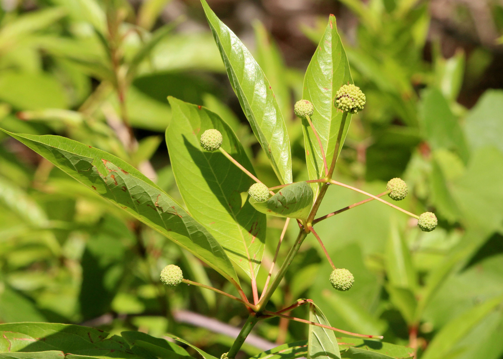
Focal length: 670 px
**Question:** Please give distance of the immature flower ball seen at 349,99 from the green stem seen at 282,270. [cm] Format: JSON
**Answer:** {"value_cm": 7.8}

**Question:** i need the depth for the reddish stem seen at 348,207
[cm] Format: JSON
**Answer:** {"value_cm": 28.3}

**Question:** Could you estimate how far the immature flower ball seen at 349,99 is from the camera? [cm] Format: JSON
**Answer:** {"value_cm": 28.0}

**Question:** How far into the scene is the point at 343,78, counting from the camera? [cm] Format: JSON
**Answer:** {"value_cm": 31.0}

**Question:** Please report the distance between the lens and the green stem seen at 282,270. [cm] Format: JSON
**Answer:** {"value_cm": 28.8}

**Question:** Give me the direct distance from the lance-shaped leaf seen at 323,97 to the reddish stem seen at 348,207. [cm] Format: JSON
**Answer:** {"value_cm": 6.0}

